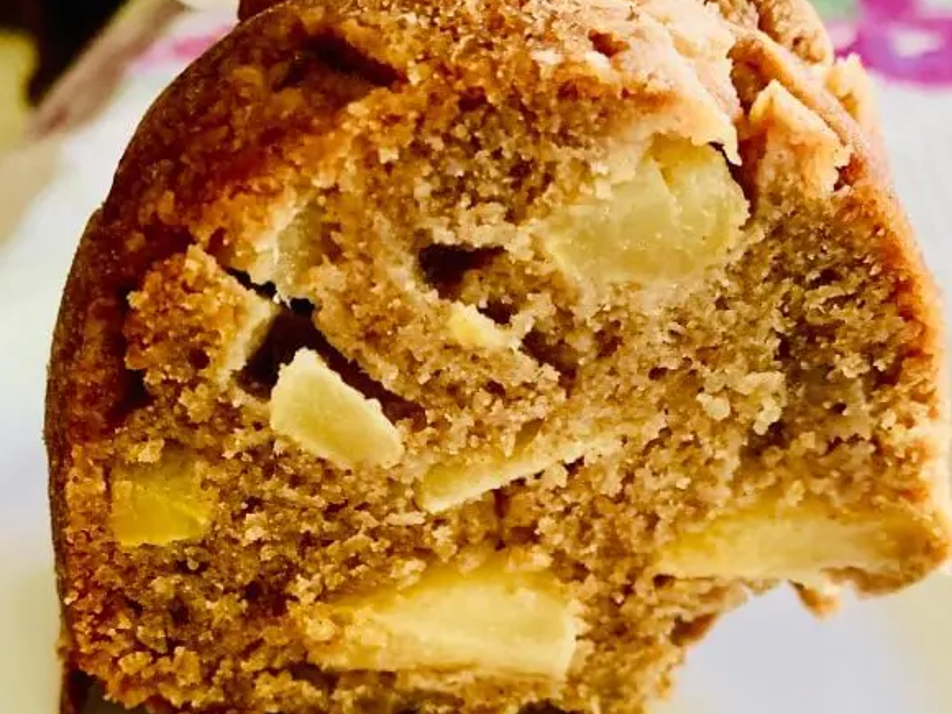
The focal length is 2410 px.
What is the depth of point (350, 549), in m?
0.23
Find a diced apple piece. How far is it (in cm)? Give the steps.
Pixel: (460, 624)
Edge pixels: (315, 649), (573, 617)
Size in the image = √((573 − 315)² + (649 − 617)²) = 260 px
True size ≈ 2.5 cm
Depth = focal length × true size / size in the image = 2410 × 2.5 / 260 = 23.2 cm
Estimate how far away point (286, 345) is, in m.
0.21
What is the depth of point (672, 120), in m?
0.20
